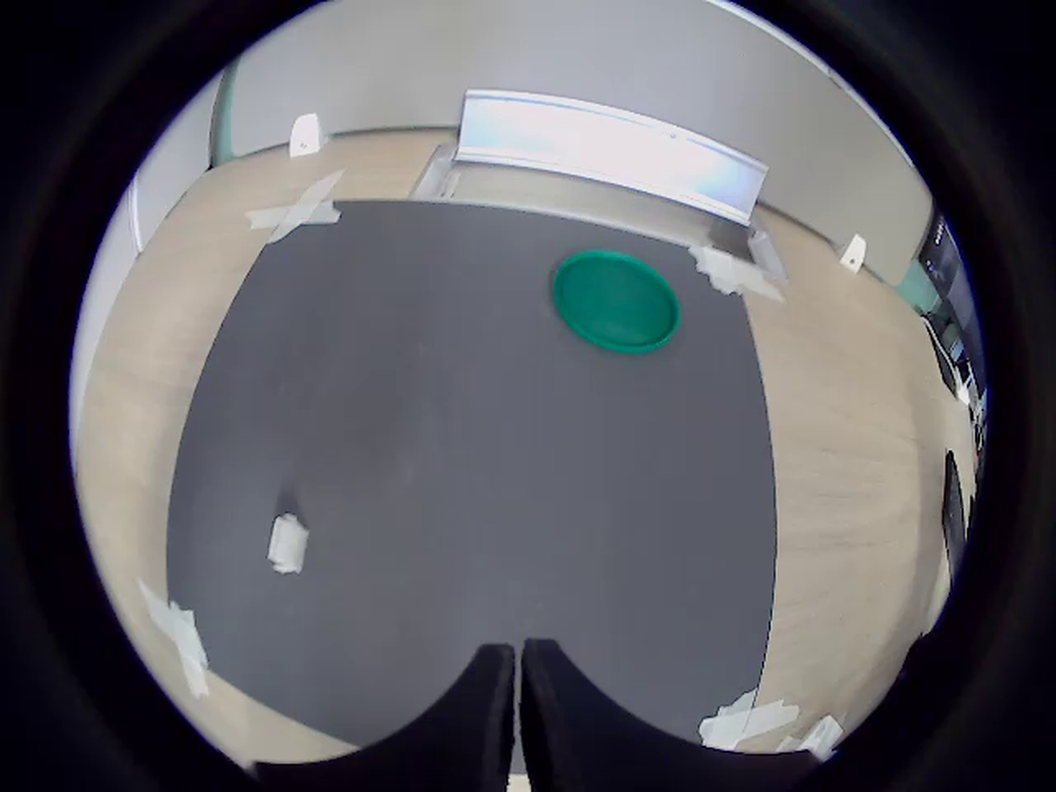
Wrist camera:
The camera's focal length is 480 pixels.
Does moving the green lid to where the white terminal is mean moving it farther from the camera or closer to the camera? closer
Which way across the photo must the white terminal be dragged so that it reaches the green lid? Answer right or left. right
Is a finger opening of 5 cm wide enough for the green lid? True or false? False.
